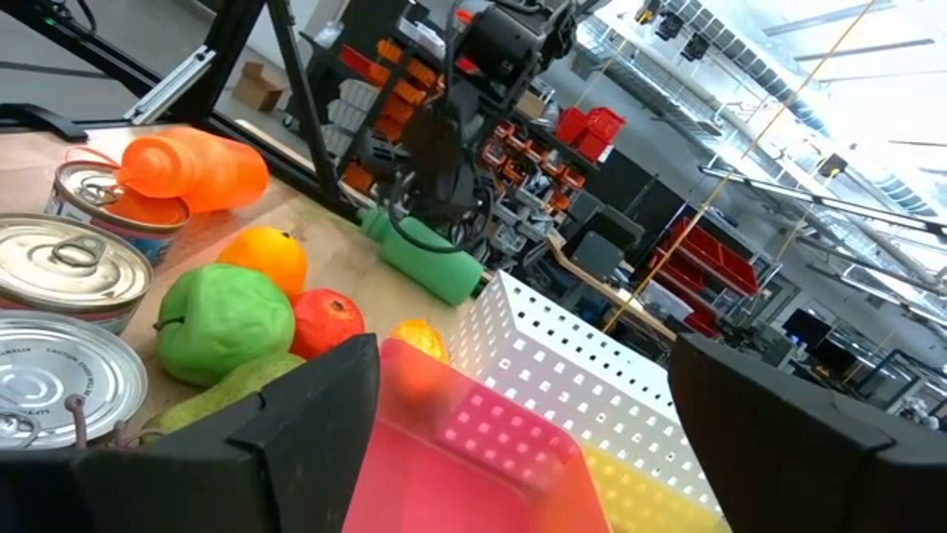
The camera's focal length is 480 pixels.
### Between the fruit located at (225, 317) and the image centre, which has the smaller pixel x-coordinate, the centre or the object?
the object

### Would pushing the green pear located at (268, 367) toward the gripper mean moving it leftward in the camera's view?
no

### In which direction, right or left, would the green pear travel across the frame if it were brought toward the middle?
right

